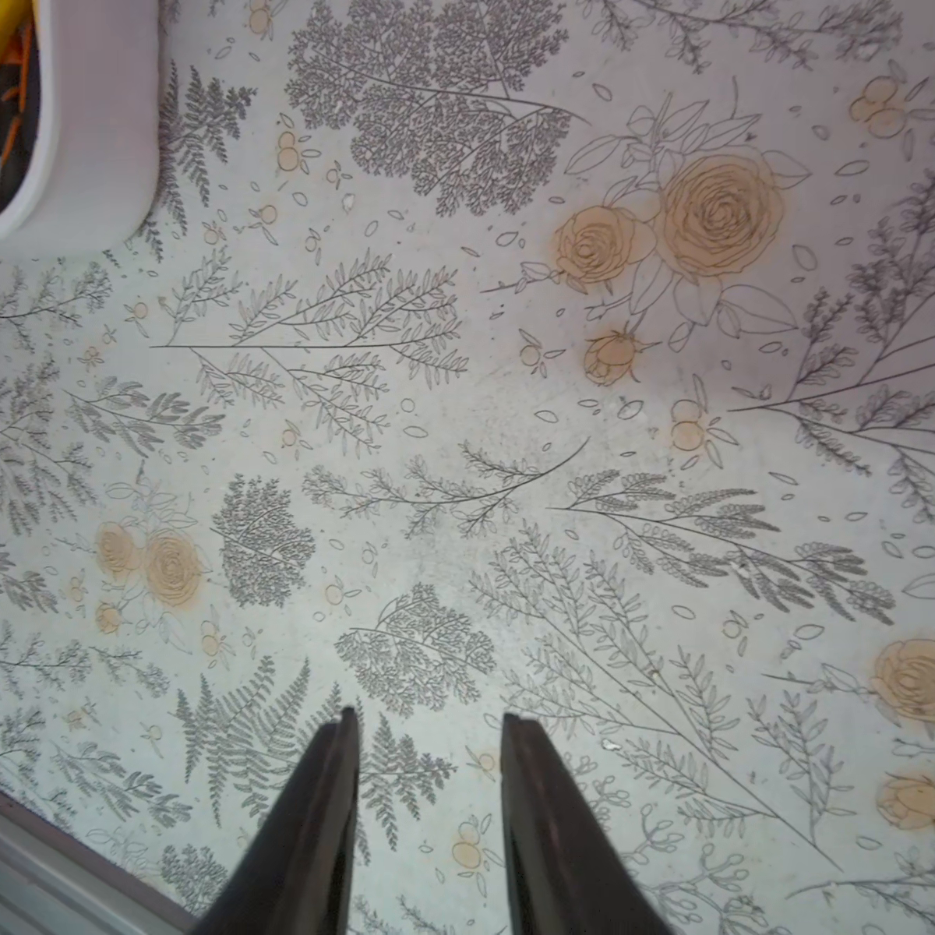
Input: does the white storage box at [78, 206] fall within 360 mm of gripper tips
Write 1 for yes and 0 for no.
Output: 1
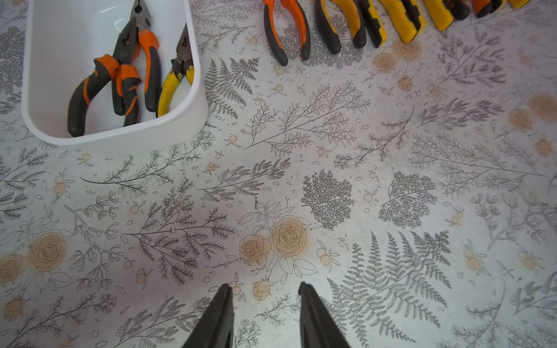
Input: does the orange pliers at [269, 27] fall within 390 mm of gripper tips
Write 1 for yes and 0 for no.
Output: 1
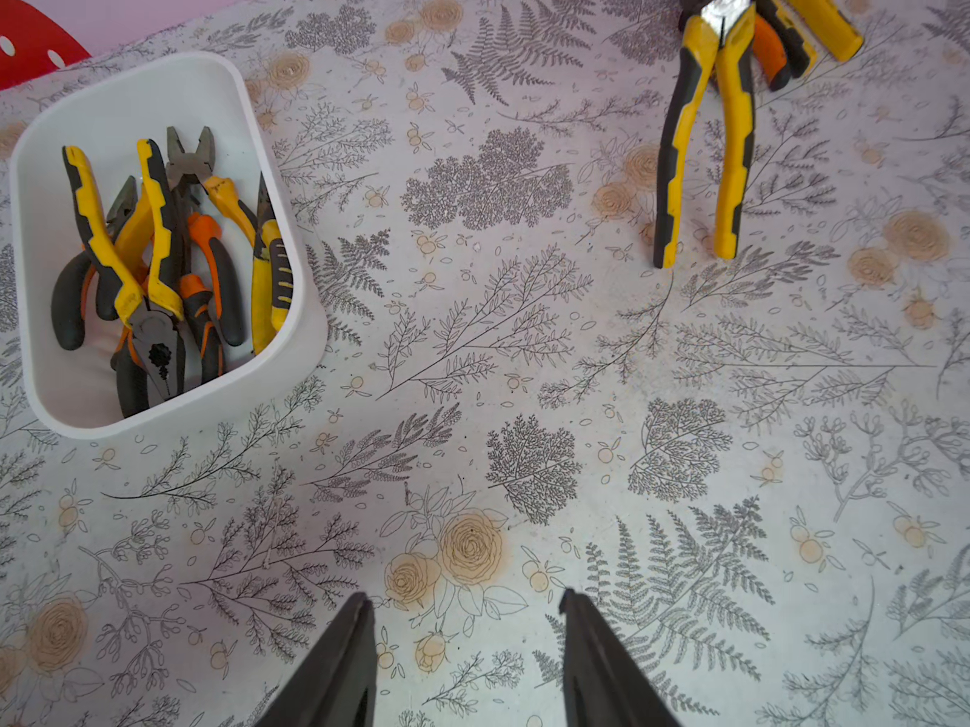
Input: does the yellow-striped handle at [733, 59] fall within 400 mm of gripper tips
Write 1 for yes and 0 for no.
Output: 1
